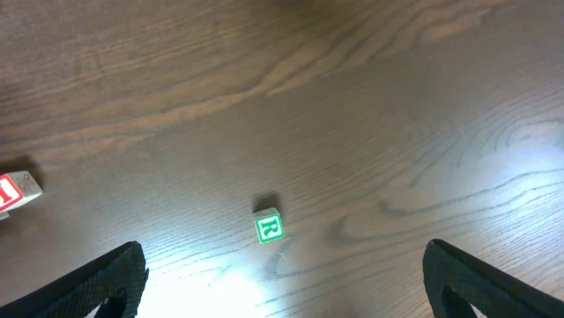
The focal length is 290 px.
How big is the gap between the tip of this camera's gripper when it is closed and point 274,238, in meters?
0.246

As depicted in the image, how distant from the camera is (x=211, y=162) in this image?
13.63 inches

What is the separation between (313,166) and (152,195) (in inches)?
7.80

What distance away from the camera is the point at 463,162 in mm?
406

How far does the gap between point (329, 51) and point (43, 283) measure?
43.4 cm

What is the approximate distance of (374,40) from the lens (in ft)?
1.225

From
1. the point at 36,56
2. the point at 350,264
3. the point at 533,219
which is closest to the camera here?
the point at 36,56

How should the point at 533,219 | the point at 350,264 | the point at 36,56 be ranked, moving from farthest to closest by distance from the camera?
1. the point at 533,219
2. the point at 350,264
3. the point at 36,56

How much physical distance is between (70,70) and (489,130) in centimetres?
54.8

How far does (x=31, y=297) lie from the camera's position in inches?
2.47

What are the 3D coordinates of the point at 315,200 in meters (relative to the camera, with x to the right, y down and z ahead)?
(0.046, 0.056, 0.371)

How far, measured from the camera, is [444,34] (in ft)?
1.282

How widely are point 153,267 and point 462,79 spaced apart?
0.477 m

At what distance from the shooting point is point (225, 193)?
0.351m

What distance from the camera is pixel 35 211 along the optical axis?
316 mm

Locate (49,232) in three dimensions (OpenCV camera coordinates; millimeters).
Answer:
(-259, 85, 319)

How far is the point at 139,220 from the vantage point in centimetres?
33.5

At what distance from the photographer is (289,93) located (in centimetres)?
35.8

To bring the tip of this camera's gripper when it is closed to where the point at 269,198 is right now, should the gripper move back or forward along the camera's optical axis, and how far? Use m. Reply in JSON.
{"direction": "forward", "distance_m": 0.266}

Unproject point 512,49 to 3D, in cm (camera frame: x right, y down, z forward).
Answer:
(33.8, -15.7, 41.1)

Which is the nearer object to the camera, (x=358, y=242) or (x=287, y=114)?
(x=287, y=114)

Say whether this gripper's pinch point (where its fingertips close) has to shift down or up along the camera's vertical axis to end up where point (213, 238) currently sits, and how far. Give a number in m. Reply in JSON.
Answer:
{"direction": "down", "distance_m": 0.064}

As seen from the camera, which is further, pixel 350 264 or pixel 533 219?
pixel 533 219

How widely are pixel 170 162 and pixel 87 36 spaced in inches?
6.53

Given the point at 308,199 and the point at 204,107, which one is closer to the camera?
the point at 204,107

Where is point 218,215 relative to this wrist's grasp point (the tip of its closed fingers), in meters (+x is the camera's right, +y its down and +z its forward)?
(-0.075, 0.037, 0.256)

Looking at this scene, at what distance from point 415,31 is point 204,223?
0.374 m
